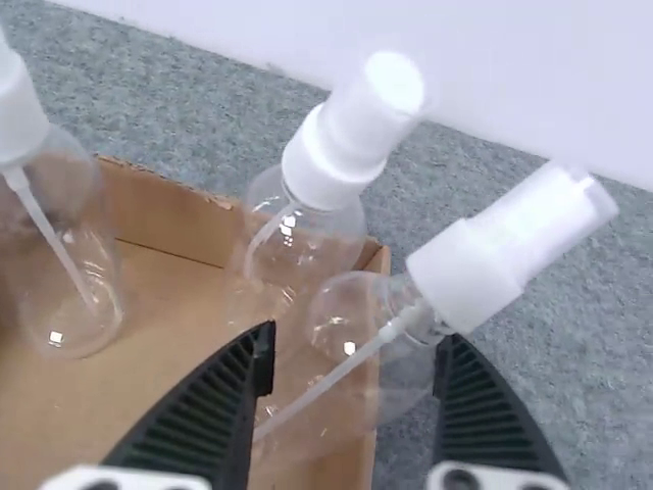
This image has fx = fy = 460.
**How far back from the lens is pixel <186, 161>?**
288 mm

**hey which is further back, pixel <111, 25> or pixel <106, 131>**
pixel <111, 25>

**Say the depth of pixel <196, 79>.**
322 mm

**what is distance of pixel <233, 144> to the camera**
304 mm

